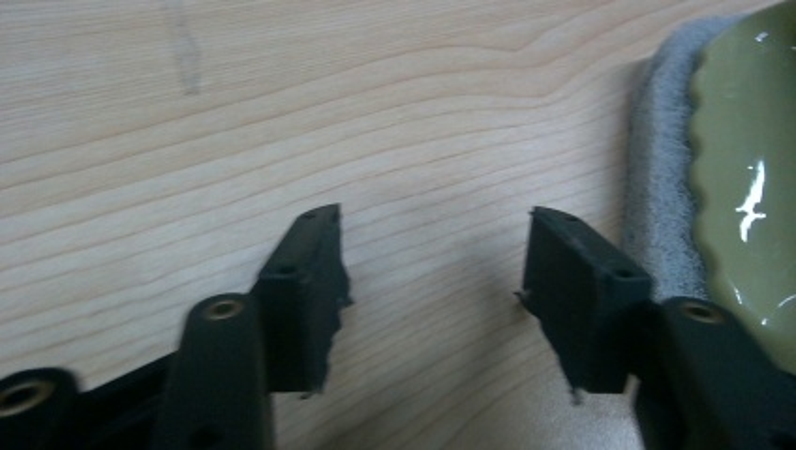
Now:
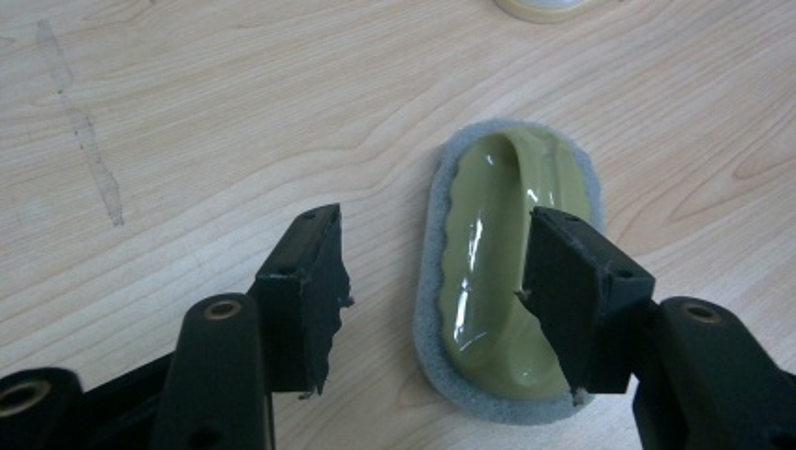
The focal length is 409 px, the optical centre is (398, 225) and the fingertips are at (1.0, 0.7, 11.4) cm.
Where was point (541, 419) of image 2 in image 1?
out of view
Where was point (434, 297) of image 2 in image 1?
[687, 226]
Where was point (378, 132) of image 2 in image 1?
[547, 37]
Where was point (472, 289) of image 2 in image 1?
[765, 216]
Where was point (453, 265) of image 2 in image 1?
[718, 180]
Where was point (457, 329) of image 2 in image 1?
[742, 278]
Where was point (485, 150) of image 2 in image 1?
[754, 28]
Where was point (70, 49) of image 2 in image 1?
out of view
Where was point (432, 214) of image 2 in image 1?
[660, 118]
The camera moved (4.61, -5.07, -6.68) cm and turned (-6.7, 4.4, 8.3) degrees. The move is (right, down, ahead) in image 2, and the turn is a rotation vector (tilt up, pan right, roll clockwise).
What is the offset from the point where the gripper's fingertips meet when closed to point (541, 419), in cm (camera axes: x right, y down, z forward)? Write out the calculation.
In image 1: out of view, so can't triangulate
Estimated depth ≈ 15.3 cm
Right of the camera = (x - centre x) · depth / focal length = (541 - 398) · 15.3 / 409 = 5.3 cm
Down from the camera = (y - centre y) · depth / focal length = (419 - 225) · 15.3 / 409 = 7.3 cm
From the fingertips = (right, down, depth) - fingertips = (5.3, 7.3, 15.3) - (1.0, 0.7, 11.4) = (4.3, 6.6, 3.9) cm
Between the fingers? no
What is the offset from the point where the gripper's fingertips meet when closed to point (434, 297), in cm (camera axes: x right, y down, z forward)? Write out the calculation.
In image 1: (687, 226)
Lens distortion: small
With the camera's turn undone = (687, 226) rotated by (6.7, -4.4, -8.3) degrees = (639, 141)
Shift in x = 639 - 434 = 205 px
Pixels from centre = 639 - 398 = 241 px
Depth = (focal length · move right - pixels from centre · move ahead) / shift = (409 · 4.61 - 241 · (-6.68)) / 205 = (1885.49 - (-1609.88)) / 205 = 3495.37 / 205 = 17.1 cm
Right of the camera = (x - centre x) · depth / focal length = (434 - 398) · 17.1 / 409 = 1.5 cm
Down from the camera = (y - centre y) · depth / focal length = (297 - 225) · 17.1 / 409 = 3.0 cm
From the fingertips = (right, down, depth) - fingertips = (1.5, 3.0, 17.1) - (1.0, 0.7, 11.4) = (0.5, 2.3, 5.7) cm
Between the fingers? no
